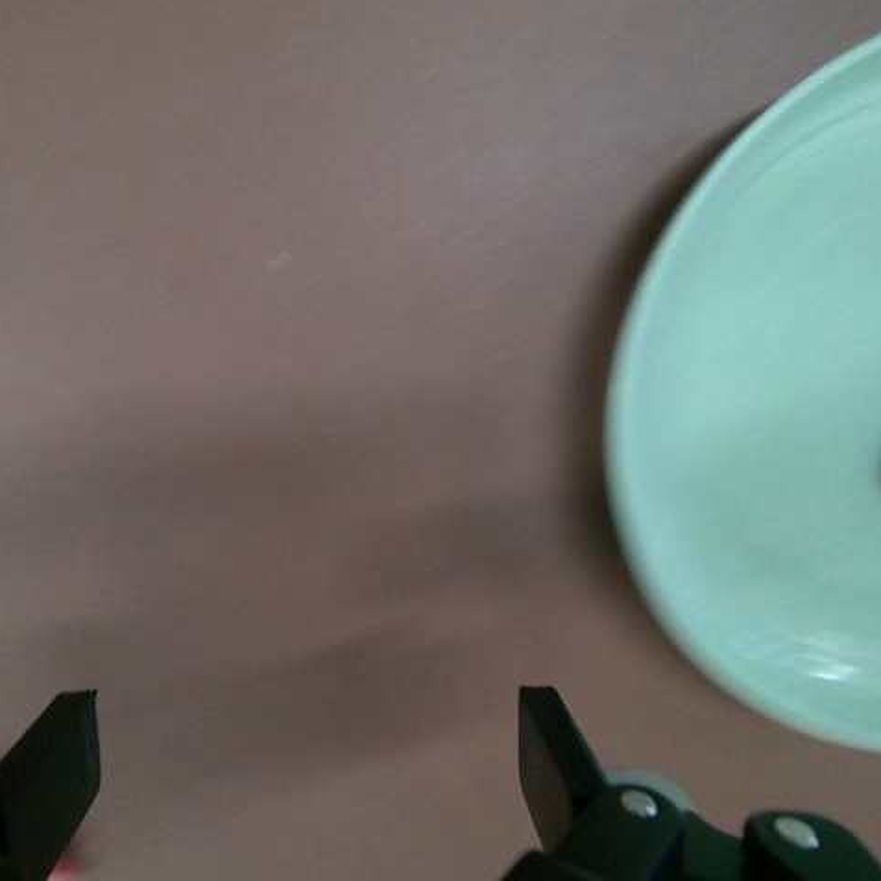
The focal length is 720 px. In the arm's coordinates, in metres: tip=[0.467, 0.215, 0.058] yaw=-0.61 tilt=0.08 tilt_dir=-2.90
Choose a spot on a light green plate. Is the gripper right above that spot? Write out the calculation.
Light green plate: pixel (780, 349)
Spot straight below the gripper: (329, 593)
Error right in the image: about 0.132 m
Error up in the image: about 0.076 m
Image right, in the arm's axes = (cos(yaw), sin(yaw)) = (cos(-0.61), sin(-0.61)) = (0.820, -0.573)
Image up, in the arm's axes = (-sin(yaw), cos(yaw)) = (0.573, 0.820)
Move = error right * image right + error up * image up = 0.132 * (0.820, -0.573) + 0.076 * (0.573, 0.820) = (0.152, -0.013) m
Goal = tip + move = (0.467, 0.215) + (0.152, -0.013) = (0.619, 0.202) m
Distance to move = sqrt(0.152^2 + (-0.013)^2) = 0.153 m
Lined up (within 0.02 m)? 0.153 >= 0.02, so no
